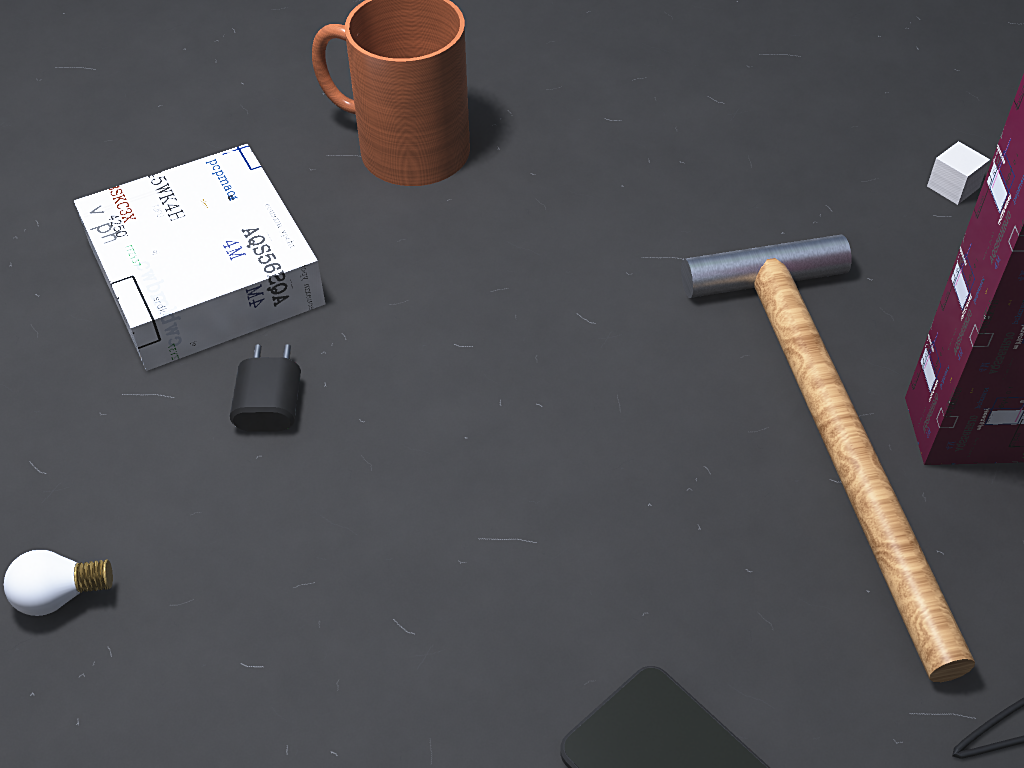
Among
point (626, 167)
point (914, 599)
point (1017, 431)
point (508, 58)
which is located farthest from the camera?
point (508, 58)

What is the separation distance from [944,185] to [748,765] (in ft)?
1.543

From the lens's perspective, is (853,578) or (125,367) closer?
(853,578)

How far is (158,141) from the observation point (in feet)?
3.176

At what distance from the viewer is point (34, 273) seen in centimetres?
88.1

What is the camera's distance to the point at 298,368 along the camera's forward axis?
804 mm

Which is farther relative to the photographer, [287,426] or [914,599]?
[287,426]

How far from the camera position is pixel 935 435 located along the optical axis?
749mm

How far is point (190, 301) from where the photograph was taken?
804mm

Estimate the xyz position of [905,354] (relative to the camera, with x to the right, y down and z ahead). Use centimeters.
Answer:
(25.5, -1.9, 82.8)

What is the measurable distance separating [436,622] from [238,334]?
0.252m

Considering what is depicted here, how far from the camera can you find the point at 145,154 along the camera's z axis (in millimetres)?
959

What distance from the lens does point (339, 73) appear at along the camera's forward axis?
3.342 ft

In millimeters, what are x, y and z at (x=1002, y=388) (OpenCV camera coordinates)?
(274, 3, 715)

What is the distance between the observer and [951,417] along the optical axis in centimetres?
73.5

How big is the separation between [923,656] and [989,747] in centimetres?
5.4

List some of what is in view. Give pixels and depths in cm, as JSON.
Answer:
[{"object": "cube", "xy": [958, 172], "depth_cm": 90.0}, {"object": "charger", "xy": [265, 392], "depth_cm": 78.2}]

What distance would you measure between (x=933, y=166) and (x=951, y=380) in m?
0.253
